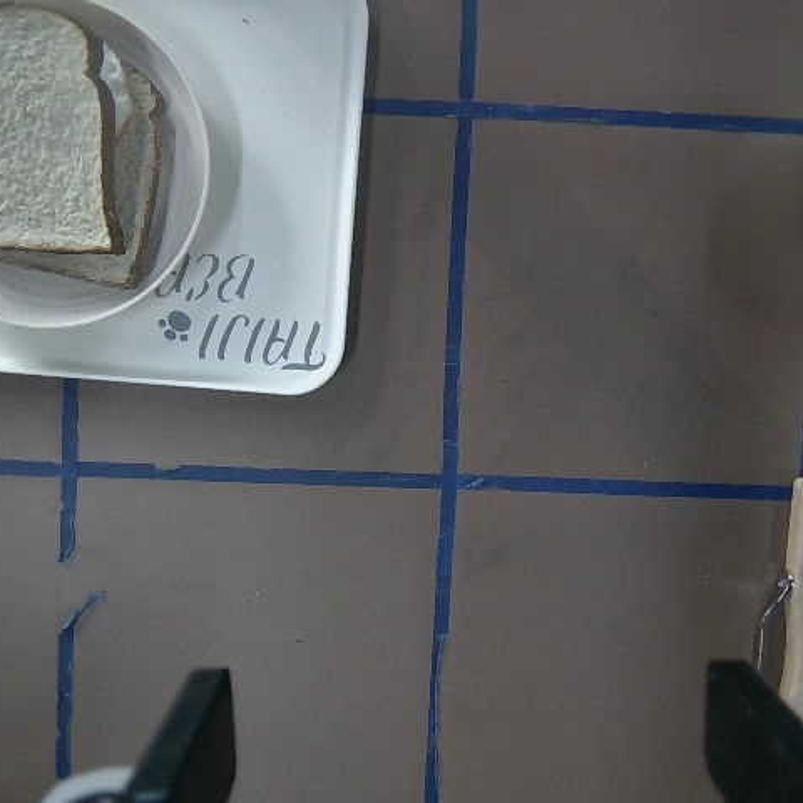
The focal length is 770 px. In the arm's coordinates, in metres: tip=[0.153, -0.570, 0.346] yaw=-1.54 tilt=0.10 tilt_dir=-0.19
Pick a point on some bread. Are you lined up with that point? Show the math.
Bread: pixel (22, 96)
Where the gripper would land: (416, 492)
Gap right in the picture ~ -0.218 m
Gap up in the picture ~ 0.235 m
Picture right, in the arm's axes = (cos(yaw), sin(yaw)) = (cos(-1.54), sin(-1.54)) = (0.031, -1.000)
Picture up, in the arm's axes = (-sin(yaw), cos(yaw)) = (1.000, 0.031)
Move = gap right * picture right + gap up * picture up = -0.218 * (0.031, -1.000) + 0.235 * (1.000, 0.031) = (0.228, 0.225) m
Goal = tip + move = (0.153, -0.570) + (0.228, 0.225) = (0.381, -0.345) m
Distance to move = sqrt(0.228**2 + 0.225**2) = 0.320 m
Lined up (within 0.02 m)? 0.320 >= 0.02, so no
